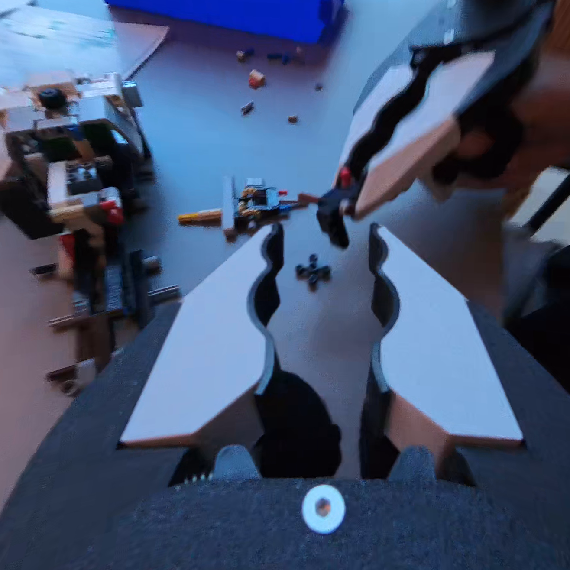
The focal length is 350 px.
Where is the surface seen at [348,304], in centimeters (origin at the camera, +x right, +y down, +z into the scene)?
(4.2, 1.1, 22.1)

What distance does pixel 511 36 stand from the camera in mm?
148

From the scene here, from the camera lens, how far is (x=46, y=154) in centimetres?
23.0

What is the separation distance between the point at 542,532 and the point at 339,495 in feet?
0.097

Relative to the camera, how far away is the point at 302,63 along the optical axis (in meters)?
0.371

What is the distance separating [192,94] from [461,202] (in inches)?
10.62

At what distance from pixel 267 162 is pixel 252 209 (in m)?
0.067

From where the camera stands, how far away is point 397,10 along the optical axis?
1.457 feet

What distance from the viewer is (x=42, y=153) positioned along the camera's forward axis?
21.9 cm

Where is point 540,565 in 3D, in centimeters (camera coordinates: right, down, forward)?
(3.3, 3.6, 4.3)

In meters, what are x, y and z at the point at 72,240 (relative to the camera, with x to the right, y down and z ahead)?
(-0.125, -0.029, 0.227)

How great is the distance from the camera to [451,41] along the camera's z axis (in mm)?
168

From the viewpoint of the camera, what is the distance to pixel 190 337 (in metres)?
0.088

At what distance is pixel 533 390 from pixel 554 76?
212 millimetres

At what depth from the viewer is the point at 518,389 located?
6.7 cm

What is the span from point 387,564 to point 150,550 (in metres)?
0.031

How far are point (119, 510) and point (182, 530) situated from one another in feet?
0.042

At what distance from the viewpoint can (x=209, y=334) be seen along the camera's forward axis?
88mm
